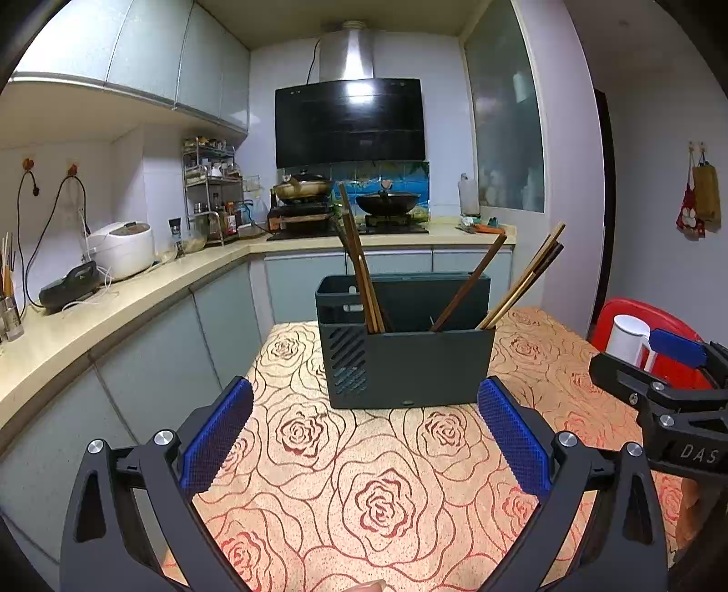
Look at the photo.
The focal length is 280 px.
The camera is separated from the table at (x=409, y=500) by 219 mm.
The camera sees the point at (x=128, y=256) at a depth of 735 mm.
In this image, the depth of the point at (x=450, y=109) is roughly 1359 mm.
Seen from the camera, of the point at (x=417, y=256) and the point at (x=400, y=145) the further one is the point at (x=400, y=145).
